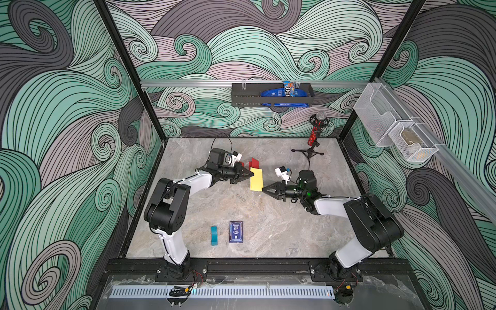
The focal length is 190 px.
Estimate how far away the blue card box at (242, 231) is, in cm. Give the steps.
Opposite edges: (242, 220), (243, 242)
True size: about 9.3 cm
Size in the image = sqrt((243 - 242)^2 + (242 - 220)^2) = 22 px
Depth = focal length * true size / size in the image = 190 * 9.3 / 22 = 80.3 cm
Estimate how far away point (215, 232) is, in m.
0.846
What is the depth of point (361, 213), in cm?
48.2
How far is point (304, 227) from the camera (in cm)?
86.6
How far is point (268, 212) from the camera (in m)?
0.914
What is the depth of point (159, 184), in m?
0.523
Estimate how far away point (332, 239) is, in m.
0.831
